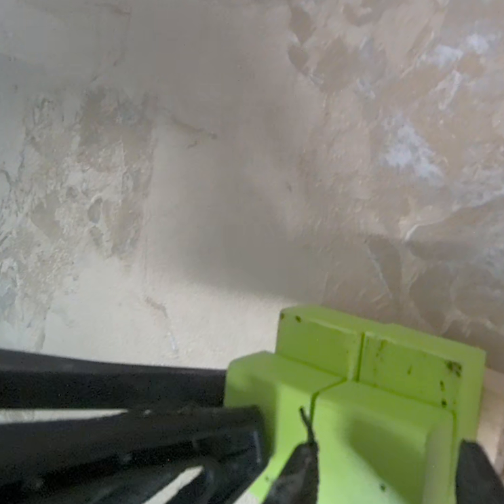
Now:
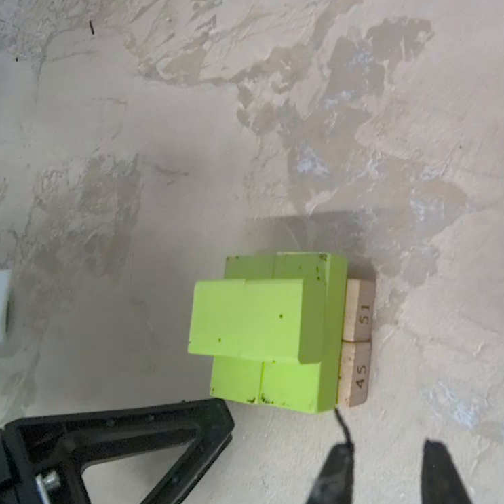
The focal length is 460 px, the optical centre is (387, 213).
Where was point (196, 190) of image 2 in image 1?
[229, 164]
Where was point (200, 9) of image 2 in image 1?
out of view
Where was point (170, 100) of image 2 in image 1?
[189, 17]
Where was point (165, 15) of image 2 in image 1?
out of view
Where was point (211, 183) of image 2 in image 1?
[250, 157]
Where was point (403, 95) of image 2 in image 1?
out of view
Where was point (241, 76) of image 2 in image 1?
out of view
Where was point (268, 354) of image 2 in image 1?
out of view
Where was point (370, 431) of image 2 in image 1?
out of view
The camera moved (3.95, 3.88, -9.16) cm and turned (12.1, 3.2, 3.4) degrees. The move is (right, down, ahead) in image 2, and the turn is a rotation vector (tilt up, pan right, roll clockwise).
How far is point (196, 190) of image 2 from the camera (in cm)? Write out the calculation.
Same point in image 1: (229, 164)
Lens distortion: small
Corrected for the turn = (229, 164) rotated by (-12.1, -3.2, -3.4) degrees = (199, 272)
Disparity in y = 272 - 190 = 82 px
Pixels from centre = 272 - 213 = 59 px
Depth = (focal length * move down - pixels from centre * move ahead) / disparity = (460 * 3.88 - 59 * (-9.16)) / 82 = (1784.8 - (-540.44)) / 82 = 2325.24 / 82 = 28.4 cm
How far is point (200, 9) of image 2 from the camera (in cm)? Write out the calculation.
Same point in image 1: out of view, so can't triangulate
Depth ~ 31.7 cm
